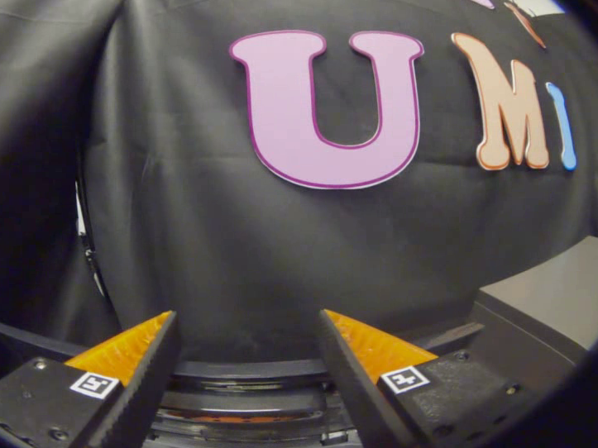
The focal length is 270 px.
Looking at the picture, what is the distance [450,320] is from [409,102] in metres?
0.482

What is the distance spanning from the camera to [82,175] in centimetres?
27.6

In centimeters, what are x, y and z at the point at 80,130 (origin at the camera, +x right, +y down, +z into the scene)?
(-28.6, -14.3, 25.3)

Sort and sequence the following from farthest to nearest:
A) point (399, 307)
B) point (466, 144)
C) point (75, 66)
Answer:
point (399, 307), point (466, 144), point (75, 66)

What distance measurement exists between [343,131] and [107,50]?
0.385 meters

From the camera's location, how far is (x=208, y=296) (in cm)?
41.4

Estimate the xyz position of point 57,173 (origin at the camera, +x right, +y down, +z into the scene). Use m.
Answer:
(-0.293, -0.067, 0.229)

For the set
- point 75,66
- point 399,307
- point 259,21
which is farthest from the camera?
point 399,307

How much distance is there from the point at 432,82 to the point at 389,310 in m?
0.453

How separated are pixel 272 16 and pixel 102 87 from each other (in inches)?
11.74

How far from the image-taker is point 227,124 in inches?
14.47

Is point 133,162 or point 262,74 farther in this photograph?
point 262,74

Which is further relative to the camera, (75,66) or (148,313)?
(148,313)

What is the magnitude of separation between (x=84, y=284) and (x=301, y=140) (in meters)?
0.397

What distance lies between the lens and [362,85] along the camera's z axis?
0.356 metres

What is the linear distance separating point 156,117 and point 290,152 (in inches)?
8.51

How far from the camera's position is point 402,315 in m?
0.459

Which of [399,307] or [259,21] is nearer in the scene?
[259,21]

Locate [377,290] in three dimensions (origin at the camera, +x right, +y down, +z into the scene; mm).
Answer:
(138, 131, 441)

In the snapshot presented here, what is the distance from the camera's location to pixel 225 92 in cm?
35.6

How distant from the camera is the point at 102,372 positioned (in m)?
0.068

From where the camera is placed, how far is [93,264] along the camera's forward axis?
0.989ft

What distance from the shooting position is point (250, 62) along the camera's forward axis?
1.122ft
